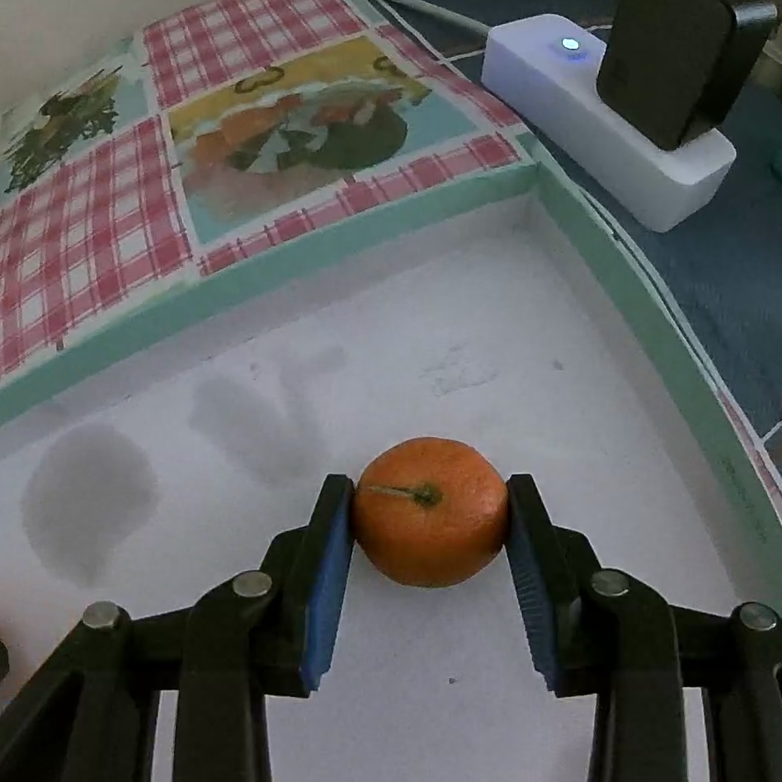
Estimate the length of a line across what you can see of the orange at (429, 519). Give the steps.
True size: about 3.4 cm
Endpoints: (429, 437), (429, 586)
Apparent size = 586 - 437 = 149 px
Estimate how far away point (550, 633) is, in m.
0.070
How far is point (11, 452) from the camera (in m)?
0.133
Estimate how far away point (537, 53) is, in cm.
18.1
